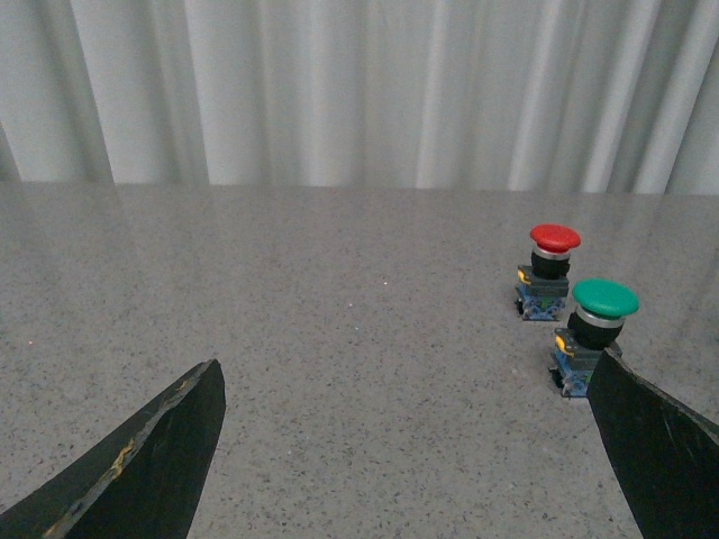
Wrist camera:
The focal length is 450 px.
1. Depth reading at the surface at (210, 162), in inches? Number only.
25.9
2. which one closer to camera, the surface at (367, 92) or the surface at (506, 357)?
surface at (506, 357)
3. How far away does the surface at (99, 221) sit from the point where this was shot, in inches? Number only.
21.8
